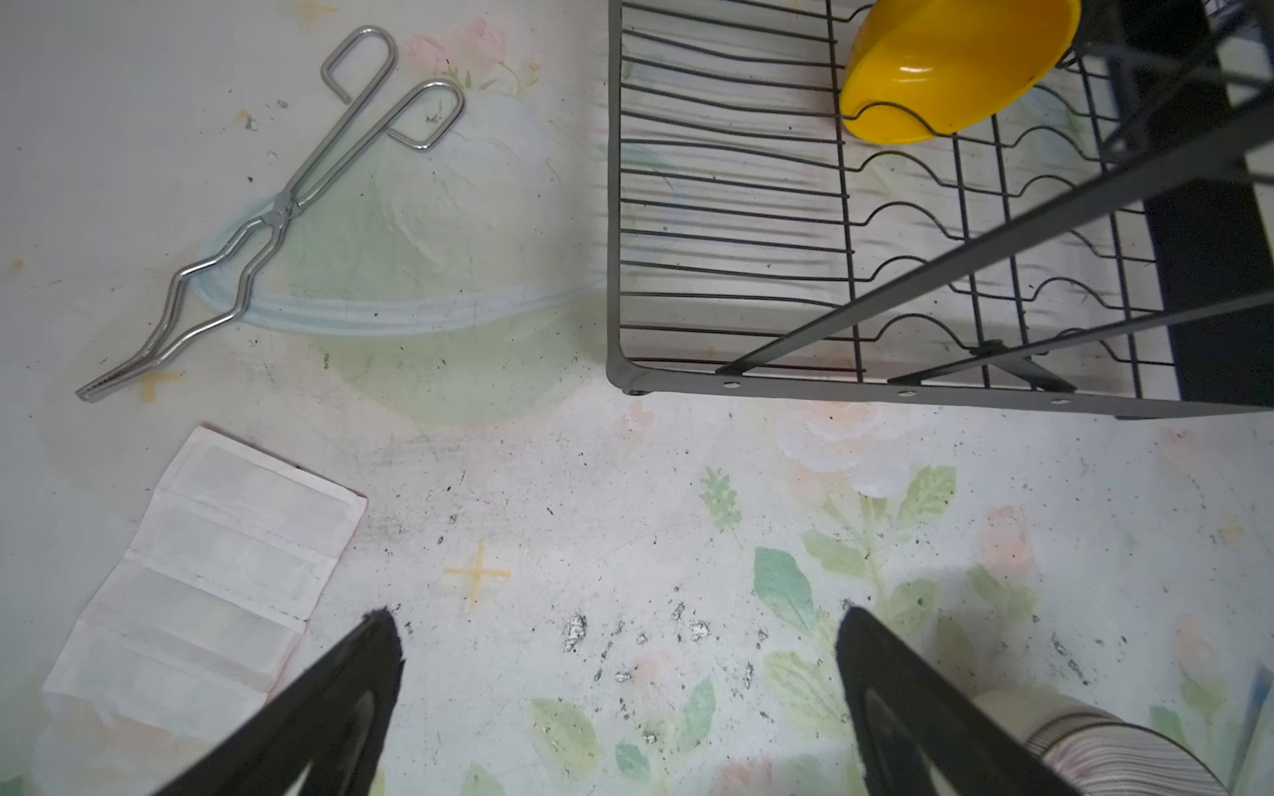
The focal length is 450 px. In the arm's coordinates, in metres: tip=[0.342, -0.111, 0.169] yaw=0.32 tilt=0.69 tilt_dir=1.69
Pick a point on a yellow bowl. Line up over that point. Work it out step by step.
Yellow bowl: pixel (949, 59)
Where the gripper would land: (571, 545)
Error right in the picture ≈ 0.230 m
Error up in the picture ≈ 0.279 m
Picture right, in the arm's axes = (cos(yaw), sin(yaw)) = (cos(0.32), sin(0.32)) = (0.949, 0.315)
Picture up, in the arm's axes = (-sin(yaw), cos(yaw)) = (-0.315, 0.949)
Move = error right × picture right + error up × picture up = 0.230 × (0.949, 0.315) + 0.279 × (-0.315, 0.949) = (0.130, 0.337) m
New position = tip + move = (0.342, -0.111) + (0.130, 0.337) = (0.472, 0.226) m
Distance to move = √(0.130² + 0.337²) = 0.361 m
Lined up to begin with (within 0.02 m)? 0.361 ≥ 0.02, so no
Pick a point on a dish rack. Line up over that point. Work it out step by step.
Dish rack: pixel (754, 286)
Where the gripper would land: (571, 545)
Error right in the picture ≈ 0.113 m
Error up in the picture ≈ 0.148 m
Picture right, in the arm's axes = (cos(yaw), sin(yaw)) = (cos(0.32), sin(0.32)) = (0.949, 0.315)
Picture up, in the arm's axes = (-sin(yaw), cos(yaw)) = (-0.315, 0.949)
Move = error right × picture right + error up × picture up = 0.113 × (0.949, 0.315) + 0.148 × (-0.315, 0.949) = (0.061, 0.176) m
New position = tip + move = (0.342, -0.111) + (0.061, 0.176) = (0.403, 0.065) m
Distance to move = √(0.061² + 0.176²) = 0.186 m
Lined up to begin with (within 0.02 m)? 0.186 ≥ 0.02, so no
